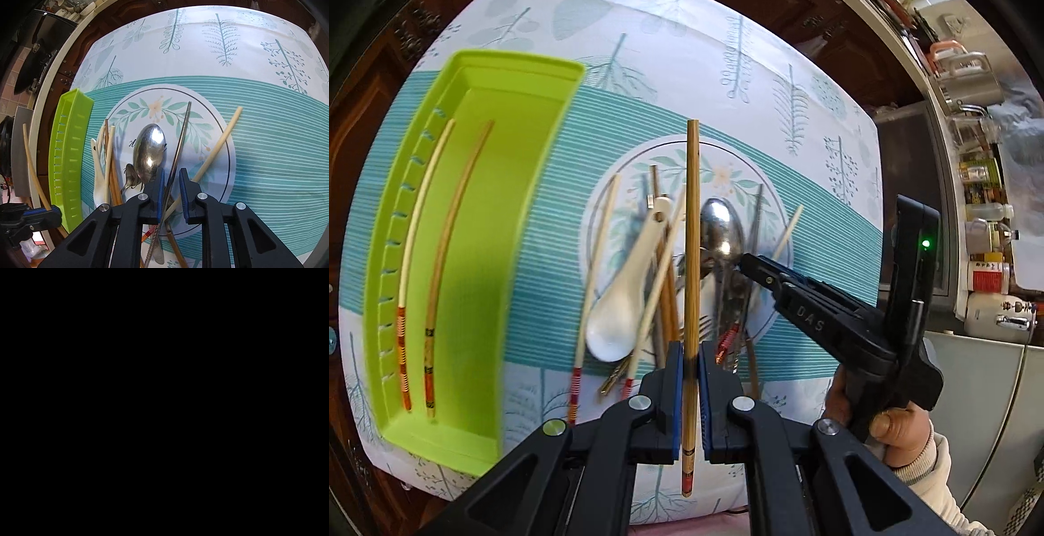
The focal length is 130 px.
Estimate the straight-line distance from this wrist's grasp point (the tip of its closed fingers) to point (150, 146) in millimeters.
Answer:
39

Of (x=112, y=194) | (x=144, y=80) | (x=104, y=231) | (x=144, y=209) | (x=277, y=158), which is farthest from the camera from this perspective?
(x=144, y=80)

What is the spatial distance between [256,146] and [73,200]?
307 mm

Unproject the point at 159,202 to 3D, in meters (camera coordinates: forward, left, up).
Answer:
(0.075, 0.007, -0.039)

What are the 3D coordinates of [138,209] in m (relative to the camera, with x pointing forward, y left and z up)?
(0.067, 0.019, -0.041)

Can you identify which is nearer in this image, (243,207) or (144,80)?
(243,207)

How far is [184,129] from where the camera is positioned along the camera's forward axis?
0.443 feet

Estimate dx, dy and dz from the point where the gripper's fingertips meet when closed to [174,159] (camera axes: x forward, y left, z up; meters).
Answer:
(0.003, -0.004, 0.018)

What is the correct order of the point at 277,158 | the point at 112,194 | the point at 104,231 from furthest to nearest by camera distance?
1. the point at 112,194
2. the point at 277,158
3. the point at 104,231

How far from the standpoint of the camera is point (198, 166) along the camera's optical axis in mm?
126

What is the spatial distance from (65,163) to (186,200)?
209mm

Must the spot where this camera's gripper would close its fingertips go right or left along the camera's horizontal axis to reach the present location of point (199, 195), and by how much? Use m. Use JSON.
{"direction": "right", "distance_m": 0.019}

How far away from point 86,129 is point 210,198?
23.3 centimetres

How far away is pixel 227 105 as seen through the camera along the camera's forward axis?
121 mm

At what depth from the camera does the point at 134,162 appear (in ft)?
0.467

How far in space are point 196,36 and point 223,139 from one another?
0.167 m

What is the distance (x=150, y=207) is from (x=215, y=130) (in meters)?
0.094

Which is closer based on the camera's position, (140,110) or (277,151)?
(277,151)

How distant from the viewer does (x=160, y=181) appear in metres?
0.097

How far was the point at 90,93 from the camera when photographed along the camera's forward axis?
0.219 meters

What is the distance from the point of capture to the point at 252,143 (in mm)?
108

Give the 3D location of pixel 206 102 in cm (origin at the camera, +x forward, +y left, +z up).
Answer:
(13.0, -4.0, 4.3)

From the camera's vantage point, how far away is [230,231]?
0.059 metres

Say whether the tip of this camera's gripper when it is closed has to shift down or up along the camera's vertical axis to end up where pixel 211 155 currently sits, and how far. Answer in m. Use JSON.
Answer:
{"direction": "up", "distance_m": 0.023}

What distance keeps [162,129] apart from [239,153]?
0.088m

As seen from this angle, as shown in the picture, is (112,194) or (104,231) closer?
(104,231)

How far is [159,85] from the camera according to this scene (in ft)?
0.509
